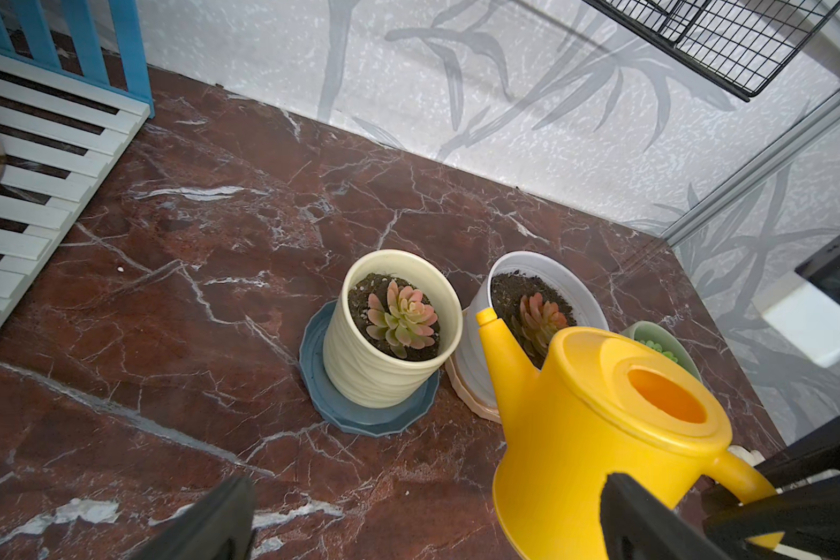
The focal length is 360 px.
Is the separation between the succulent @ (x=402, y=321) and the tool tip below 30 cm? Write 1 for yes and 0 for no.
1
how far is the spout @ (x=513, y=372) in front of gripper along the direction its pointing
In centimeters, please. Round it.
about 14 cm
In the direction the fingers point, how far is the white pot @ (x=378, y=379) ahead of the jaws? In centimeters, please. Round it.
about 16 cm
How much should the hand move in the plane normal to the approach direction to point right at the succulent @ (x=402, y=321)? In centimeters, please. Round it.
2 cm left and 7 cm down
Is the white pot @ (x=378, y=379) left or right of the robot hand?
left
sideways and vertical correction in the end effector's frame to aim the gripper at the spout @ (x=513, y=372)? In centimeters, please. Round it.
6 cm right and 8 cm down
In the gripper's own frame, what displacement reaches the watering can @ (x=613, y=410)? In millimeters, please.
91 mm right, 39 mm down and 68 mm forward
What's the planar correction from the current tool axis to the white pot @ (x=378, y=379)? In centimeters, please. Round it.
4 cm left and 10 cm down
